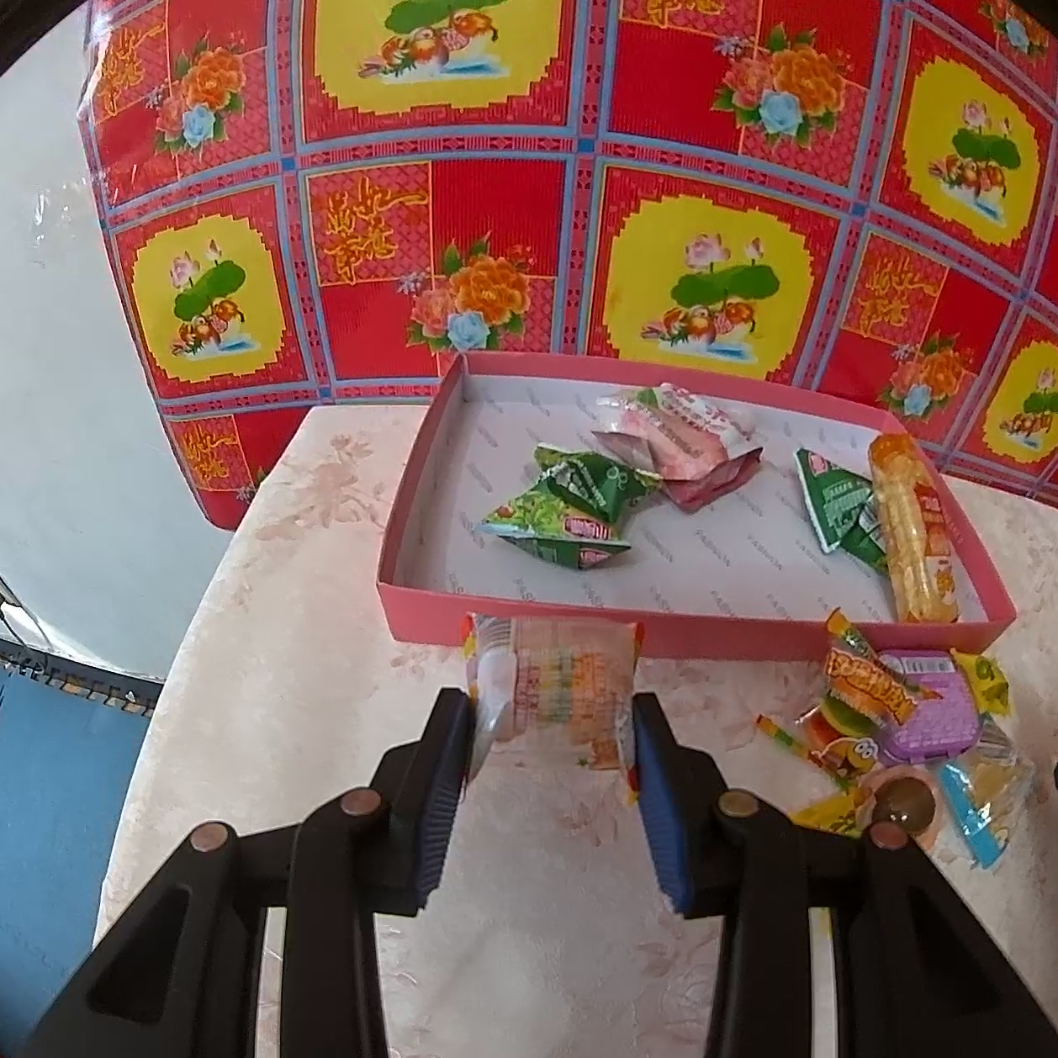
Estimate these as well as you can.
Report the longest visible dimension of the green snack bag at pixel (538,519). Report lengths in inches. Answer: about 1.7in
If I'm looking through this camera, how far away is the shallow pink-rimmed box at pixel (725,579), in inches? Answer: about 8.2in
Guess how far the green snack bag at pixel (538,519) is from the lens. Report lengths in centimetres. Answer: about 18.9cm
